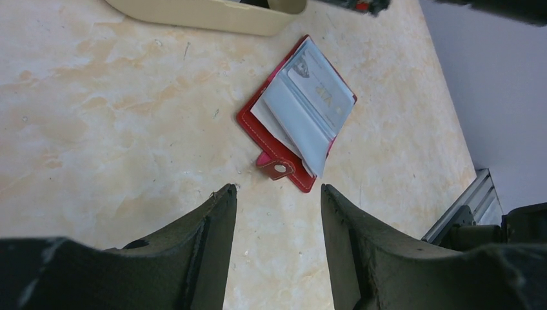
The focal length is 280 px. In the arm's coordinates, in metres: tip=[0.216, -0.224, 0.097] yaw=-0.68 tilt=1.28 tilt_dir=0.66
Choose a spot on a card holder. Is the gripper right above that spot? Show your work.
Card holder: at (297, 116)
Where the gripper would land: (211, 209)
Error right in the image ≈ 0.077 m
Error up in the image ≈ 0.096 m
Image right, in the arm's axes = (cos(yaw), sin(yaw)) = (cos(-0.68), sin(-0.68)) = (0.778, -0.629)
Image up, in the arm's axes = (-sin(yaw), cos(yaw)) = (0.629, 0.778)
Move = error right × image right + error up × image up = 0.077 × (0.778, -0.629) + 0.096 × (0.629, 0.778) = (0.120, 0.026) m
Target = tip + move = (0.216, -0.224) + (0.120, 0.026) = (0.336, -0.198) m
Length of the move = √(0.120² + 0.026²) = 0.123 m
Lined up (within 0.02 m)? 0.123 ≥ 0.02, so no
